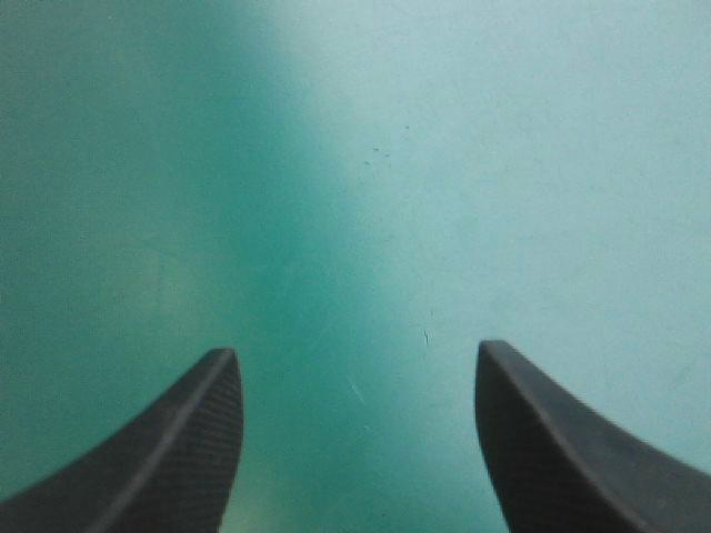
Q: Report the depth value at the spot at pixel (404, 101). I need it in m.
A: 0.424 m
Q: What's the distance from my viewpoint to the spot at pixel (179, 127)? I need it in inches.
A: 17.9 in
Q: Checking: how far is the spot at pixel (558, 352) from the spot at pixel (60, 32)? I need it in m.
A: 0.525 m
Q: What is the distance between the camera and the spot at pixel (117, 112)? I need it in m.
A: 0.475 m
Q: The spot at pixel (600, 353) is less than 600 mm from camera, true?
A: yes
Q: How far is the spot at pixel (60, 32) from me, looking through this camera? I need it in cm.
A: 53.5 cm
